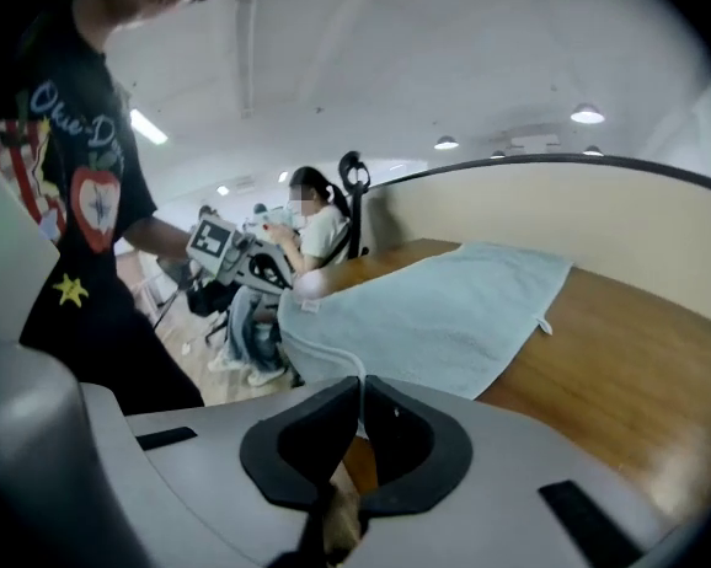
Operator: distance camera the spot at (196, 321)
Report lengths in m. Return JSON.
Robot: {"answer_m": 2.02}
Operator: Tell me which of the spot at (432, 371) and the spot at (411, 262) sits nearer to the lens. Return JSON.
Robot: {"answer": "spot at (432, 371)"}
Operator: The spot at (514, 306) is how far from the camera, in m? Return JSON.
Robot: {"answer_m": 0.23}
